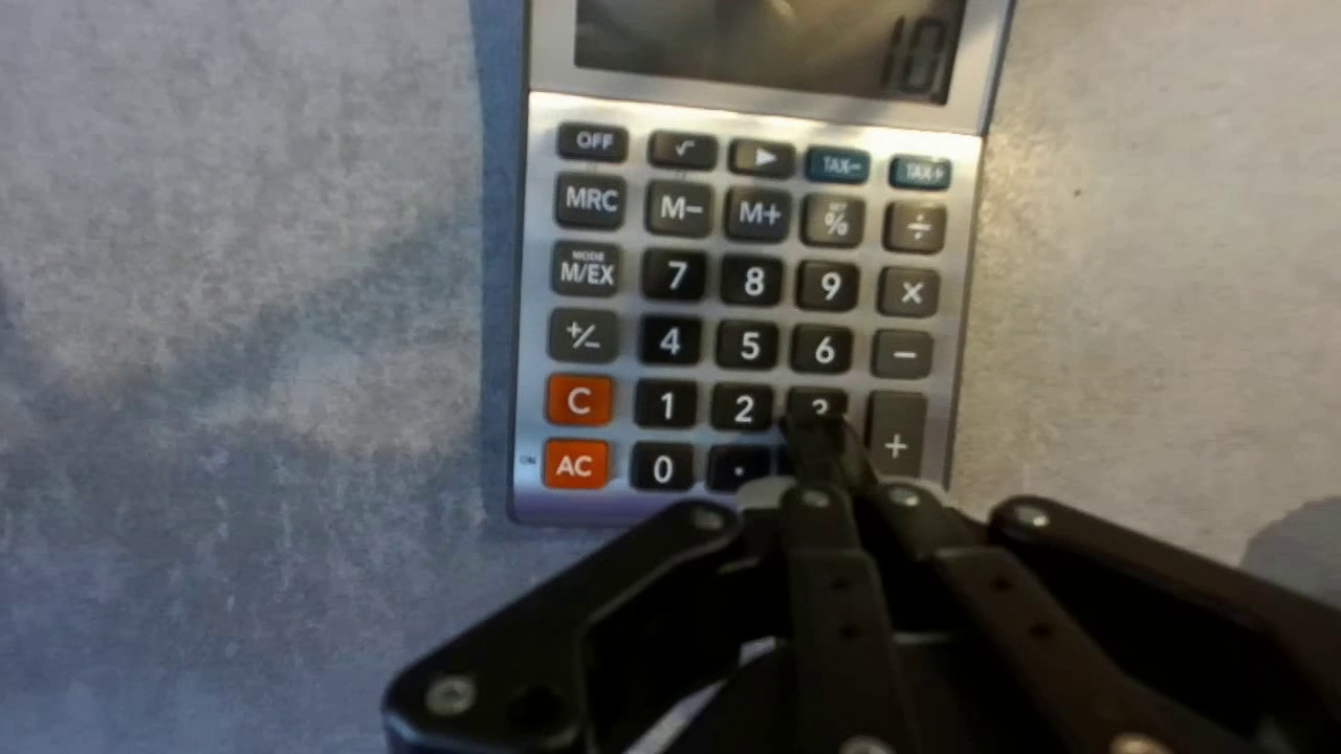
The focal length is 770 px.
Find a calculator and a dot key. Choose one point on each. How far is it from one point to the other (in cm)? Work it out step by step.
Calculator: pixel (722, 310), depth: about 16.9 cm
Dot key: pixel (740, 469), depth: about 17.4 cm
Gap across the image: about 3.6 cm
Depth gap = 17.4 - 16.9 = 0.5 cm
Distance = sqrt(gap across the image^2 + depth gap^2) = sqrt(3.6^2 + 0.5^2) = 3.6 cm
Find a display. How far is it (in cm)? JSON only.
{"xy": [769, 48], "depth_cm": 16.1}
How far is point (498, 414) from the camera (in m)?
0.178
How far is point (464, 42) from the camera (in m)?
0.171
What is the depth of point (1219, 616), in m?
0.097
